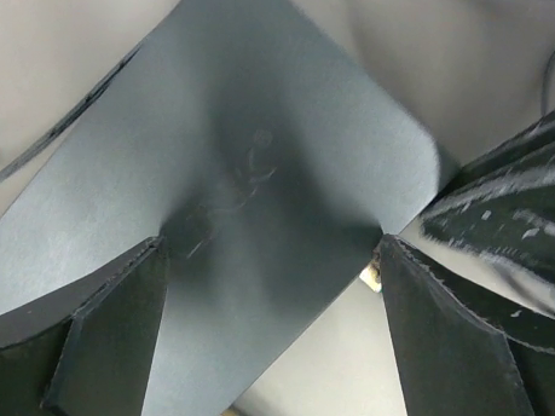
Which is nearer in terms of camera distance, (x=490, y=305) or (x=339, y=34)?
(x=490, y=305)

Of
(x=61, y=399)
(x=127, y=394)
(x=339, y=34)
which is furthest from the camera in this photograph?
(x=339, y=34)

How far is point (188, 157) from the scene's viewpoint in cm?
14.6

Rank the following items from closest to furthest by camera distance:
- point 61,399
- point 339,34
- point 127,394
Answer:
point 61,399 < point 127,394 < point 339,34

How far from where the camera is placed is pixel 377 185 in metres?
0.15

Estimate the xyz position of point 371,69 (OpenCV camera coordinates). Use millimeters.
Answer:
(34, -50, 167)

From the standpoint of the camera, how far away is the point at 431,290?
100 mm

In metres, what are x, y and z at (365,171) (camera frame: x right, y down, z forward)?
(0.028, -0.012, 0.148)

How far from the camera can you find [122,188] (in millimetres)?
147

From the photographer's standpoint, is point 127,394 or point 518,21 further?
point 518,21

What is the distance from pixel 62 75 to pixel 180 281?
8.4 cm

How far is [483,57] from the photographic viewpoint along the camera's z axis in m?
0.17

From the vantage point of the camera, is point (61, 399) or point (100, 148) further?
point (100, 148)

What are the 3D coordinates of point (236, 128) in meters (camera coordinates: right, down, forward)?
(-0.013, -0.024, 0.145)

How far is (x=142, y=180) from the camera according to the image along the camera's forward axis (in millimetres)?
147

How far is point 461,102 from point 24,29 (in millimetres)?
157

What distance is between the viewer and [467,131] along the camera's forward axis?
173 mm

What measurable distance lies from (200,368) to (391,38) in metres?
0.13

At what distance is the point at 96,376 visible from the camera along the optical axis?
9.2 cm

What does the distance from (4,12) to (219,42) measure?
83 millimetres

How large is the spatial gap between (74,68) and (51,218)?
2.15 inches

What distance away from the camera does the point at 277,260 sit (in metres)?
0.15

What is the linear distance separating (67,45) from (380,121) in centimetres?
11.1
